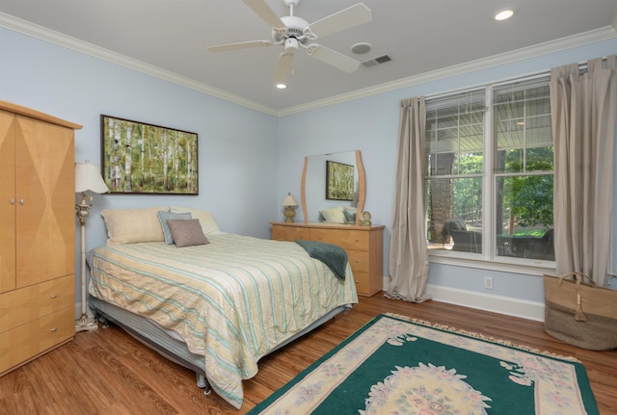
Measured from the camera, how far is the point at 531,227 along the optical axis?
3.04m

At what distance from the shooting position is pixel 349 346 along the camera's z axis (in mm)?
2355

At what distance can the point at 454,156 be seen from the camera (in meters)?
3.44

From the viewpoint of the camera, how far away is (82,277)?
267 centimetres

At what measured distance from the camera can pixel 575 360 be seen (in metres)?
2.15

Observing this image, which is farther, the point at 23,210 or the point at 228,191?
the point at 228,191

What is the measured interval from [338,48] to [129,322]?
9.95 ft

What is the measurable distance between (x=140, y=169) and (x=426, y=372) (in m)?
3.29

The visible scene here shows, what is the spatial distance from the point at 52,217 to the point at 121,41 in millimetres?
1718

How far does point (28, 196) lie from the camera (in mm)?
2117

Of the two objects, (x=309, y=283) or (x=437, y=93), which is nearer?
(x=309, y=283)

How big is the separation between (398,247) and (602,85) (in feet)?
7.67

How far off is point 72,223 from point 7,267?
51cm

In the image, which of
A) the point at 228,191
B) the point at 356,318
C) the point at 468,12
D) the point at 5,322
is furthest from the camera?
the point at 228,191

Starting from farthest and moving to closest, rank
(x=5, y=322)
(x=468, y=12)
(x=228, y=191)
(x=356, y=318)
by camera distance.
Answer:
(x=228, y=191)
(x=356, y=318)
(x=468, y=12)
(x=5, y=322)

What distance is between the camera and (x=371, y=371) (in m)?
2.00

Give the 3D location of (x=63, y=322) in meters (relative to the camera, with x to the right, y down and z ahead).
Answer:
(-1.93, 0.90, 2.34)

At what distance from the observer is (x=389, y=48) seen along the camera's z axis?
2.89 metres

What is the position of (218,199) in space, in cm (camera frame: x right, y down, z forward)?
(-124, -11, 409)

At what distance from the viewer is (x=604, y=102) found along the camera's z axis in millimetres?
2525

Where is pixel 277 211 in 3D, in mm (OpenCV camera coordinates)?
(-529, 65, 5016)

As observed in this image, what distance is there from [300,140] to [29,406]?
160 inches
